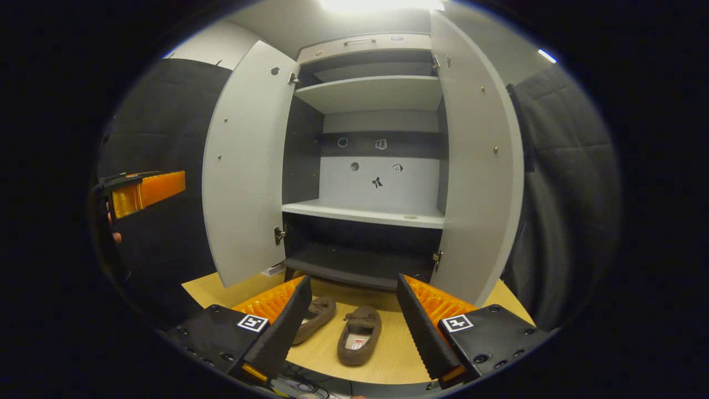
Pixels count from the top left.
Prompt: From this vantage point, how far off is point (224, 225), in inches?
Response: 12.3

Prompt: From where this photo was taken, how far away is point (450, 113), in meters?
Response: 0.306

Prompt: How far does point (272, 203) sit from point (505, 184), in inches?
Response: 20.3

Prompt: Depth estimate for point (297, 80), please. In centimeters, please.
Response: 45.0

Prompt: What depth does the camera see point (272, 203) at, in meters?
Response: 0.469

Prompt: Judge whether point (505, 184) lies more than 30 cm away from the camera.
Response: no

